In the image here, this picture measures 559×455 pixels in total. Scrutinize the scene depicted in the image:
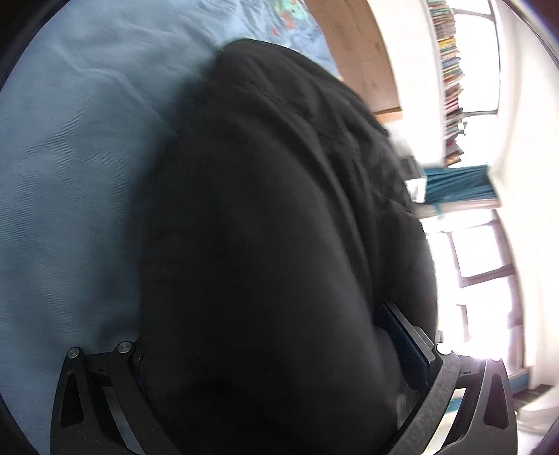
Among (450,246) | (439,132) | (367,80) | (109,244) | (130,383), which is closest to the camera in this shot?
(130,383)

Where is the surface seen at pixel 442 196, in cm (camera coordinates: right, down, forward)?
(178.1, -48.0, 191.8)

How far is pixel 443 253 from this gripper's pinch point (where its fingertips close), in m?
2.485

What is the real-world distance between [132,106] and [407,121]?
6.443 ft

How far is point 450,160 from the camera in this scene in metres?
1.621

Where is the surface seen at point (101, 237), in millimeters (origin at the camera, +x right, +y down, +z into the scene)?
(-79, -1, 68)

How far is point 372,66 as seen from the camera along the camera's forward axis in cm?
100.9

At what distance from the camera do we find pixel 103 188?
70mm

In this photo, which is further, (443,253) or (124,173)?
(443,253)

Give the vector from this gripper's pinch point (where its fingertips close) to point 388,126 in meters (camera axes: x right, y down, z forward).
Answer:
(0.877, -0.986, 1.354)

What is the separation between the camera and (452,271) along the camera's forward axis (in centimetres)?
173.7

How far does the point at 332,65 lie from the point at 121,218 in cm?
129.6

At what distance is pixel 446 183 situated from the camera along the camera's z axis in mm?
1819

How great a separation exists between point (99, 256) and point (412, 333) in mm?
143

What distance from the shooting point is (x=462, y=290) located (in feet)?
4.760

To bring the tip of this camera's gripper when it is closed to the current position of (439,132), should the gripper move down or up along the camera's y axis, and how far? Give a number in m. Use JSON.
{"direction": "up", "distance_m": 1.011}

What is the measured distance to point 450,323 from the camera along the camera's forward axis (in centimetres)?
150.9

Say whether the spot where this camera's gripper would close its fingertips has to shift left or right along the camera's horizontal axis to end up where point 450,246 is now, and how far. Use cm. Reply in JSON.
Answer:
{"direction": "right", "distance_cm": 185.8}

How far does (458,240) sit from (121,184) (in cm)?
277.0

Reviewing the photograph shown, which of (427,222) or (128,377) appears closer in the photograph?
(128,377)

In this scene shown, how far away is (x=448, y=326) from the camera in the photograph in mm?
1509

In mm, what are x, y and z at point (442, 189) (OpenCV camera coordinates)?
(1750, -544, 1871)

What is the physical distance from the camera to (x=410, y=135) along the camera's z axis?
5.001 ft

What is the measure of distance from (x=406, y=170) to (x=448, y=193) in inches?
29.83

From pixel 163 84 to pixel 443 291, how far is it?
237.5cm

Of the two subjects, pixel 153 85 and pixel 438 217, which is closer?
pixel 153 85

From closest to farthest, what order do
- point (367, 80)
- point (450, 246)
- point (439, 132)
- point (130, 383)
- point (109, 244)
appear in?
1. point (130, 383)
2. point (109, 244)
3. point (367, 80)
4. point (439, 132)
5. point (450, 246)
